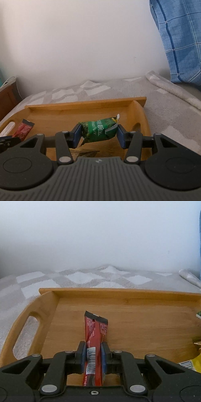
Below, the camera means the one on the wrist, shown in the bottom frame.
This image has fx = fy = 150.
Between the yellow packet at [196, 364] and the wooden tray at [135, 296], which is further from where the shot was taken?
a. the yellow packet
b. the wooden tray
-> b
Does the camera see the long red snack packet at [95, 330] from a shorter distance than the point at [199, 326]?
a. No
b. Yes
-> b
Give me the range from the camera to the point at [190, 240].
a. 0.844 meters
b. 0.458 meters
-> b
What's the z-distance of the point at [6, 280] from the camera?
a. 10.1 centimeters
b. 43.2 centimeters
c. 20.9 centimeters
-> b
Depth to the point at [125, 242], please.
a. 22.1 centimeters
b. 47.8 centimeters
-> b
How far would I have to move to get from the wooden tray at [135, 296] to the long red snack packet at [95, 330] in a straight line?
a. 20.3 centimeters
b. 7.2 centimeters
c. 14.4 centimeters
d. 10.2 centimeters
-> c
